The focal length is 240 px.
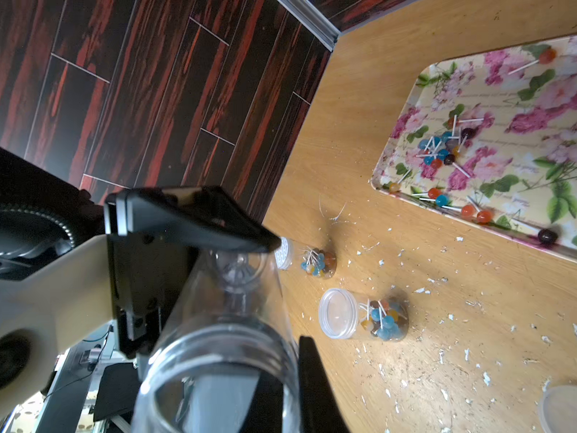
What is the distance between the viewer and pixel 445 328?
30.1cm

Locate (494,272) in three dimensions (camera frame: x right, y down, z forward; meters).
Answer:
(0.232, 0.059, 0.277)

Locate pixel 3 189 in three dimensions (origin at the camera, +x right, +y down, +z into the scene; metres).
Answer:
(-0.167, -0.015, 0.139)

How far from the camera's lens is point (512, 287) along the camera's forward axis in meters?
0.261

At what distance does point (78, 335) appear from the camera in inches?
5.00

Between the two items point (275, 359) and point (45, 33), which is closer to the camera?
point (275, 359)

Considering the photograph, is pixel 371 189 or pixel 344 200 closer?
pixel 371 189

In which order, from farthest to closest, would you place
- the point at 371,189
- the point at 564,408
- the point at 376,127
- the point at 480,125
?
1. the point at 376,127
2. the point at 371,189
3. the point at 480,125
4. the point at 564,408

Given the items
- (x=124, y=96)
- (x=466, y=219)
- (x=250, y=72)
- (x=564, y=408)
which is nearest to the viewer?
(x=564, y=408)

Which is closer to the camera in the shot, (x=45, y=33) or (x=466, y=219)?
(x=466, y=219)

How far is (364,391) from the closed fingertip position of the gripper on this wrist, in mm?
350

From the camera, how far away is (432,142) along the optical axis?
1.191 ft

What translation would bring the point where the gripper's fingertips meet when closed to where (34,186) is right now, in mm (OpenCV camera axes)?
(-160, -67, 55)

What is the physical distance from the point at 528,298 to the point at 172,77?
2.625 feet

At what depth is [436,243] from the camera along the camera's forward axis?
13.23 inches

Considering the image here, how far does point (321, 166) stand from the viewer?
2.005 ft

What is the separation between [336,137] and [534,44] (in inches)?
13.67

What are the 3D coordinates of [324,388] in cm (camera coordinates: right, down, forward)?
(1.0, 4.7, 7.1)

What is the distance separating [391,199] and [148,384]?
40.9 centimetres

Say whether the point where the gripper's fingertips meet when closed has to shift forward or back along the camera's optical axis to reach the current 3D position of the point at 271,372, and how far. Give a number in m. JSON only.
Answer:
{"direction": "back", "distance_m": 0.018}

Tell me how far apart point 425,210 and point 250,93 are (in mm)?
599

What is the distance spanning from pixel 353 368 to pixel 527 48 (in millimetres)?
467

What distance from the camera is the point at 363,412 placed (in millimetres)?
357

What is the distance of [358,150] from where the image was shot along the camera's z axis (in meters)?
0.515

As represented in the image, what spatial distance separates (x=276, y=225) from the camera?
72.0 cm

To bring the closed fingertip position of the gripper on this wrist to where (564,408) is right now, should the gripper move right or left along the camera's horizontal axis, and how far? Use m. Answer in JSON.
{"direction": "right", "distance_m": 0.238}

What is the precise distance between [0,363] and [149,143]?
0.688 meters
